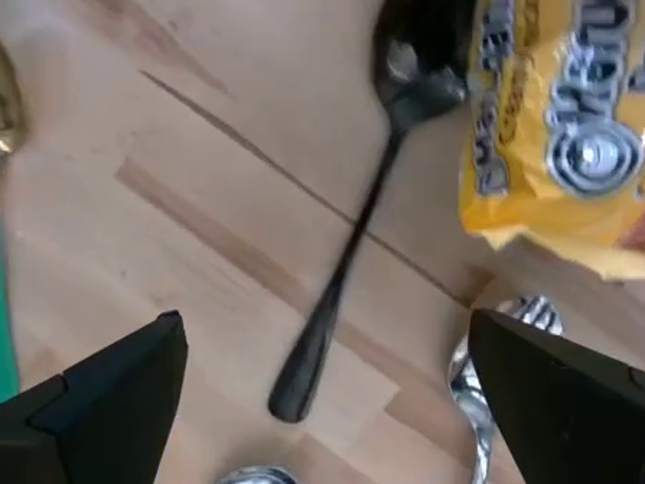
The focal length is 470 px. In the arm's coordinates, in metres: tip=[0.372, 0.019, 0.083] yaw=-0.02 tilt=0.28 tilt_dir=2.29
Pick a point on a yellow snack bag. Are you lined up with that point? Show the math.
Yellow snack bag: at (615, 132)
Spot straight below the gripper: (359, 269)
Offset right in the picture ~ 0.068 m
Offset up in the picture ~ 0.048 m
Picture right, in the arm's axes = (cos(yaw), sin(yaw)) = (cos(-0.02), sin(-0.02)) = (1.000, -0.020)
Picture up, in the arm's axes = (-sin(yaw), cos(yaw)) = (0.020, 1.000)
Move = offset right * picture right + offset up * picture up = 0.068 * (1.000, -0.020) + 0.048 * (0.020, 1.000) = (0.069, 0.047) m
Goal = tip + move = (0.372, 0.019) + (0.069, 0.047) = (0.441, 0.066) m
Length of the move = sqrt(0.069**2 + 0.047**2) = 0.083 m
Lined up (within 0.02 m)? 0.083 >= 0.02, so no
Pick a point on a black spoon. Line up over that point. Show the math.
Black spoon: at (358, 233)
Spot straight below the gripper: (359, 269)
Offset right in the picture ~ -0.001 m
Offset up in the picture ~ 0.015 m
Picture right, in the arm's axes = (cos(yaw), sin(yaw)) = (cos(-0.02), sin(-0.02)) = (1.000, -0.020)
Picture up, in the arm's axes = (-sin(yaw), cos(yaw)) = (0.020, 1.000)
Move = offset right * picture right + offset up * picture up = -0.001 * (1.000, -0.020) + 0.015 * (0.020, 1.000) = (-0.001, 0.015) m
Goal = tip + move = (0.372, 0.019) + (-0.001, 0.015) = (0.371, 0.034) m
Length of the move = sqrt((-0.001)**2 + 0.015**2) = 0.015 m
Lined up to begin with (within 0.02 m)? 0.015 < 0.02, so yes
